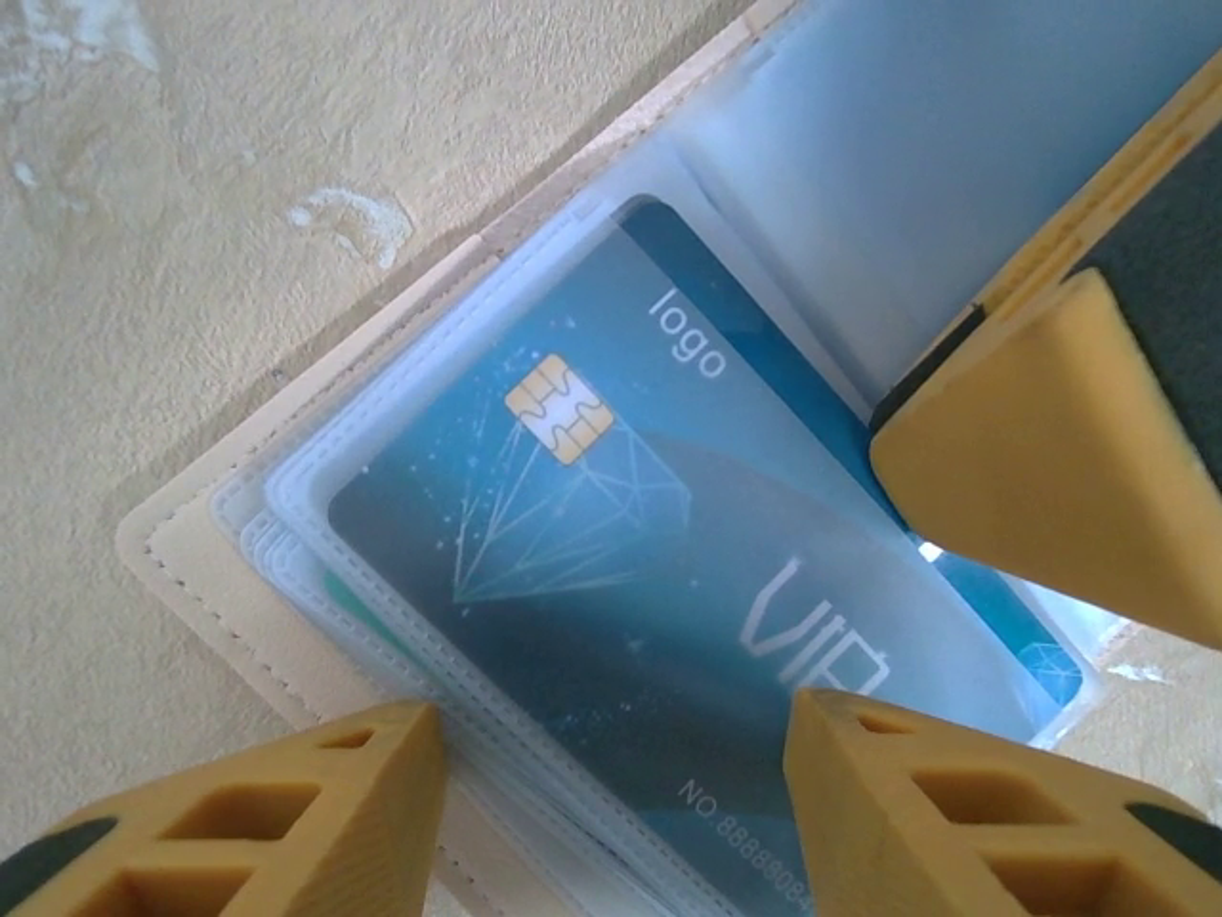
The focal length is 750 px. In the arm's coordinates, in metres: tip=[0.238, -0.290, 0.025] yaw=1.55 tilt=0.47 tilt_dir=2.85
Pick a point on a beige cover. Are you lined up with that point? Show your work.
Beige cover: at (172, 543)
Where the gripper would land: (606, 716)
Offset right in the image ≈ -0.056 m
Offset up in the image ≈ 0.023 m
Image right, in the arm's axes = (cos(yaw), sin(yaw)) = (cos(1.55), sin(1.55)) = (0.021, 1.000)
Image up, in the arm's axes = (-sin(yaw), cos(yaw)) = (-1.000, 0.021)
Move = offset right × image right + offset up × image up = -0.056 × (0.021, 1.000) + 0.023 × (-1.000, 0.021) = (-0.024, -0.056) m
Target = tip + move = (0.238, -0.290) + (-0.024, -0.056) = (0.214, -0.346) m
Distance to move = √((-0.024)² + (-0.056)²) = 0.061 m
Lined up (within 0.02 m)? 0.061 ≥ 0.02, so no
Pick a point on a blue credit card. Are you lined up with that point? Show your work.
Blue credit card: at (638, 516)
Where the gripper would land: (606, 716)
Offset right in the image ≈ 0.003 m
Offset up in the image ≈ 0.027 m
Image right, in the arm's axes = (cos(yaw), sin(yaw)) = (cos(1.55), sin(1.55)) = (0.021, 1.000)
Image up, in the arm's axes = (-sin(yaw), cos(yaw)) = (-1.000, 0.021)
Move = offset right × image right + offset up × image up = 0.003 × (0.021, 1.000) + 0.027 × (-1.000, 0.021) = (-0.027, 0.004) m
Target = tip + move = (0.238, -0.290) + (-0.027, 0.004) = (0.211, -0.286) m
Distance to move = √((-0.027)² + 0.004²) = 0.027 m
Lined up (within 0.02 m)? 0.027 ≥ 0.02, so no
